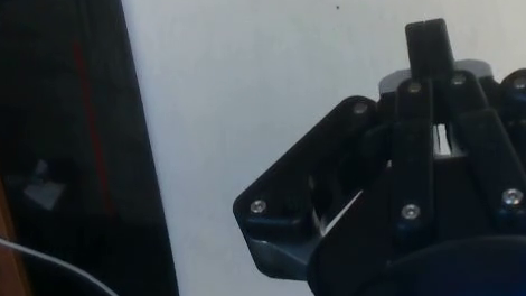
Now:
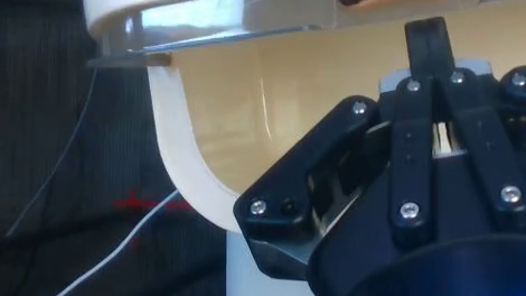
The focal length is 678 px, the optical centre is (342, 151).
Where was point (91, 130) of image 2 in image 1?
out of view
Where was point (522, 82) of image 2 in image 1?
moved
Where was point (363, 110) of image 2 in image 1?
moved
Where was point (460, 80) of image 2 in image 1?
moved
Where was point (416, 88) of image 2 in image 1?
moved
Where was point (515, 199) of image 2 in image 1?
moved
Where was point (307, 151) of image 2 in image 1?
moved
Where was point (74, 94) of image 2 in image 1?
out of view
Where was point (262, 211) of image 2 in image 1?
moved
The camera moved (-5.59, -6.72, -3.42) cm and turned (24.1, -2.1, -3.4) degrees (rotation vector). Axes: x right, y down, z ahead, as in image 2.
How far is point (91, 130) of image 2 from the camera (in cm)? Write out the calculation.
In image 1: out of view, so can't triangulate
Depth ≈ 150.2 cm
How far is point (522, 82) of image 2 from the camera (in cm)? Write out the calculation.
In image 1: it moved, so can't triangulate
Depth ≈ 18.1 cm
